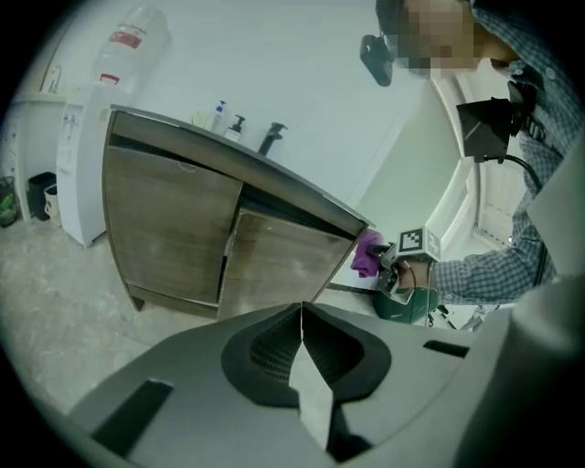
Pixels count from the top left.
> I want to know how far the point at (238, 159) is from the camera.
252mm.
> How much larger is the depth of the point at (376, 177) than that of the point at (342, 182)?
188mm.
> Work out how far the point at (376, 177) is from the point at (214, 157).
1201mm.
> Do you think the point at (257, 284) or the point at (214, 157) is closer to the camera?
The point at (214, 157).
